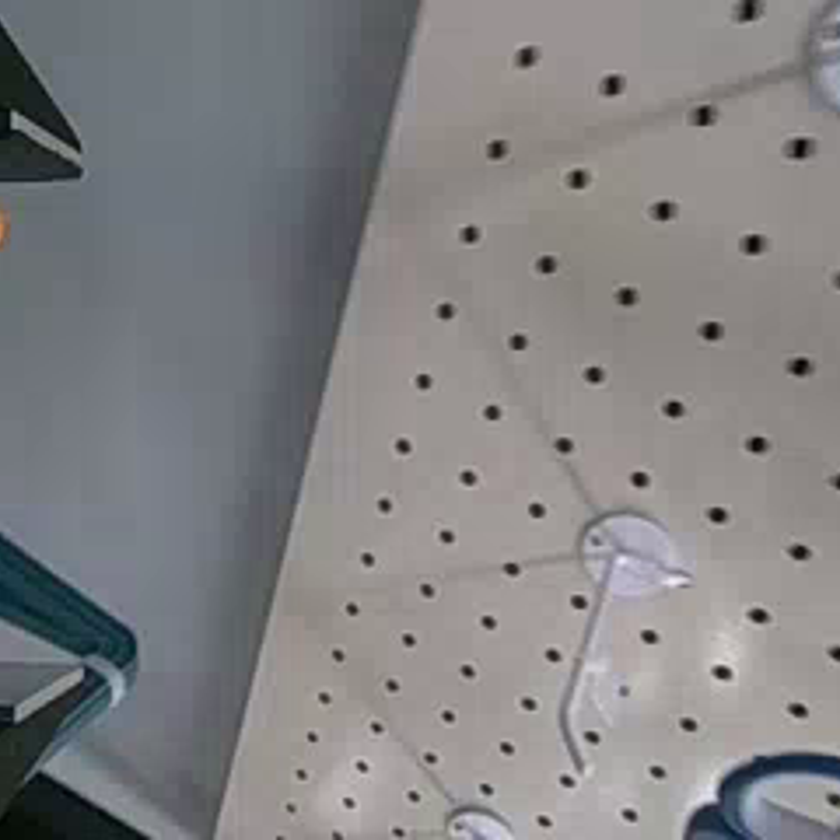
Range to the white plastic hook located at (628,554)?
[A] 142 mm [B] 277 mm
[B]
